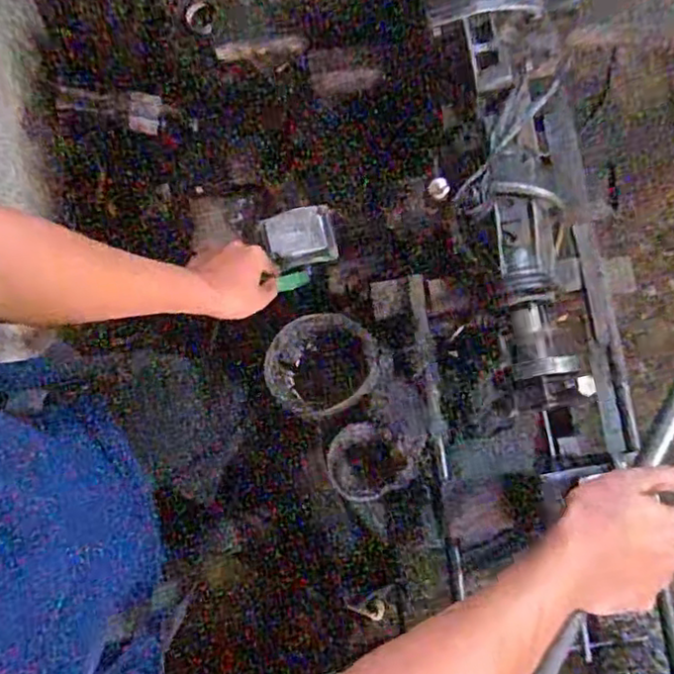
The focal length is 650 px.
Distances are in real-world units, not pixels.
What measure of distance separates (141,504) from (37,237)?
1.100 ft

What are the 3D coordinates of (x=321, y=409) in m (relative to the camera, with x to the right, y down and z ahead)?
(-0.018, 0.082, 0.724)

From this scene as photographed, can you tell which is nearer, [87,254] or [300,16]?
[87,254]

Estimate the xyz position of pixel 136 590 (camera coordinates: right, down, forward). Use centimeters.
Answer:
(-20.0, 25.3, 62.8)

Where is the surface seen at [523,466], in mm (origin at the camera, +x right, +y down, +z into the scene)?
(191, 134, 666)

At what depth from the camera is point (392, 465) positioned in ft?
2.325

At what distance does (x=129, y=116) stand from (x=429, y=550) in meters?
0.790

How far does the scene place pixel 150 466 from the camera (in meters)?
0.679

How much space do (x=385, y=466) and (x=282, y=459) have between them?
11.5 centimetres

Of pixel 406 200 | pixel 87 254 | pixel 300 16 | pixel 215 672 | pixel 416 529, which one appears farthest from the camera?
pixel 300 16

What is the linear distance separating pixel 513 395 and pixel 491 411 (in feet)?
0.094

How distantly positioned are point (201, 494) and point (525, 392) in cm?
36.1

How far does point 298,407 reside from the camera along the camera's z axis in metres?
0.727

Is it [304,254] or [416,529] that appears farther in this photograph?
[304,254]

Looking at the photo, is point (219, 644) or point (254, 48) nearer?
point (219, 644)

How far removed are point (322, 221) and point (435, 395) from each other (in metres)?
0.257

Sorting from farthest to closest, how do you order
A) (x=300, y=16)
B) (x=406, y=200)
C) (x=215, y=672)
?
(x=300, y=16), (x=406, y=200), (x=215, y=672)

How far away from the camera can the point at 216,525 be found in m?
0.692

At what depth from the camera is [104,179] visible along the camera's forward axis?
101.3 cm

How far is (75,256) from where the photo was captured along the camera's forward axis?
0.464 m

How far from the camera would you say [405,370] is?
2.342 feet

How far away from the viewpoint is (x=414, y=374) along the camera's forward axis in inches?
27.96

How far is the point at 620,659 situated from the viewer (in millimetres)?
696
